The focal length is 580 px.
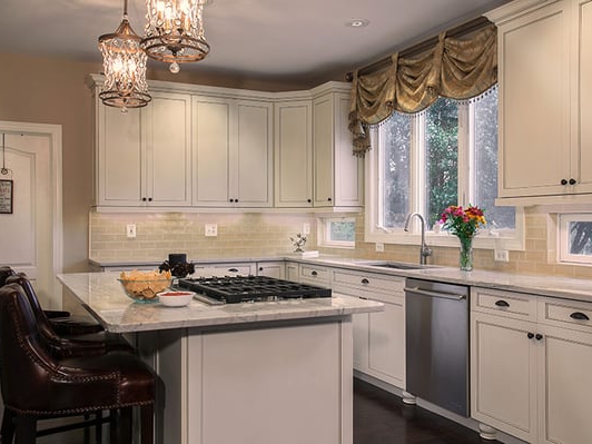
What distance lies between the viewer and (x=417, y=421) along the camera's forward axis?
12.1ft

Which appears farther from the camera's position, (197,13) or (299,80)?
(299,80)

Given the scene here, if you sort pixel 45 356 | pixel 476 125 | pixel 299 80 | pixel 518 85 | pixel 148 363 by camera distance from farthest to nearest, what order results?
pixel 299 80 → pixel 476 125 → pixel 518 85 → pixel 148 363 → pixel 45 356

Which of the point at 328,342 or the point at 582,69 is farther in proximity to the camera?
the point at 582,69

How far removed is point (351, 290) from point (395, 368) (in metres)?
0.78

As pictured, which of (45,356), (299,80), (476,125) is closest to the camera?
(45,356)

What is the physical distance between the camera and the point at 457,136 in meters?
4.41

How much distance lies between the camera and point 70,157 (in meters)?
5.48

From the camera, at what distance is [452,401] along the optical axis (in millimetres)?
3574

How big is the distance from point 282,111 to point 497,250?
2.84 m

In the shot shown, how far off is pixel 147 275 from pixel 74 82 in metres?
3.50

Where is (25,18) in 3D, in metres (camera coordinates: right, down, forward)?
(-2.01, -1.51, 4.35)

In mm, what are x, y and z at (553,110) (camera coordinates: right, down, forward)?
(1449, -626, 3228)

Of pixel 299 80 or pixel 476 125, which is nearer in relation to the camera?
pixel 476 125

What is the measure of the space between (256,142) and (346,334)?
11.7 ft

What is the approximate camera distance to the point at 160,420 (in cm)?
259

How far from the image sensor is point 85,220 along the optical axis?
5516mm

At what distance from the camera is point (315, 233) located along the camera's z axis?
6.45 m

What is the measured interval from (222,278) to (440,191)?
2105mm

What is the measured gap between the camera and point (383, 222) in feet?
17.6

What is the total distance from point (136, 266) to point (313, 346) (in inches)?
116

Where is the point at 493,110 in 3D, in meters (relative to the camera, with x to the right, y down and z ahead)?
(1.40, -0.79, 4.08)

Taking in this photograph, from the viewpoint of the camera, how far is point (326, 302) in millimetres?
2593
